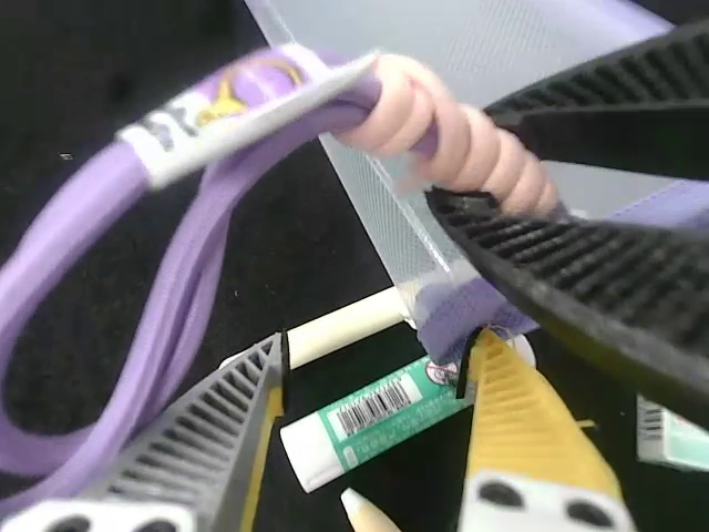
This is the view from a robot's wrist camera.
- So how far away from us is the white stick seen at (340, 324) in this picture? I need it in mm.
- Roughly 190 mm.
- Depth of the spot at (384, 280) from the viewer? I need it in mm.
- It's 208 mm away.
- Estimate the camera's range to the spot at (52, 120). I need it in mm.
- Somewhere near 250 mm.
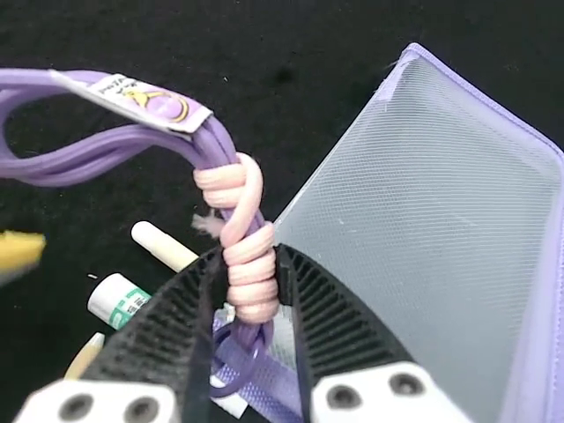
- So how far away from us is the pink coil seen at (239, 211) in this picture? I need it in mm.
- Roughly 112 mm.
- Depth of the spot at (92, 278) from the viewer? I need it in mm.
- It's 203 mm away.
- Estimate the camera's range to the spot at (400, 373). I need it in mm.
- Somewhere near 82 mm.
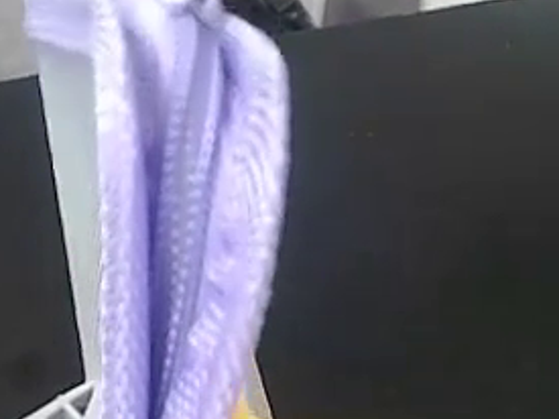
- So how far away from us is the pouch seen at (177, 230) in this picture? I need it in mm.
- Roughly 108 mm.
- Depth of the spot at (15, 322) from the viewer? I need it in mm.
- It's 334 mm away.
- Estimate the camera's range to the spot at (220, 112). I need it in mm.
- Somewhere near 110 mm.
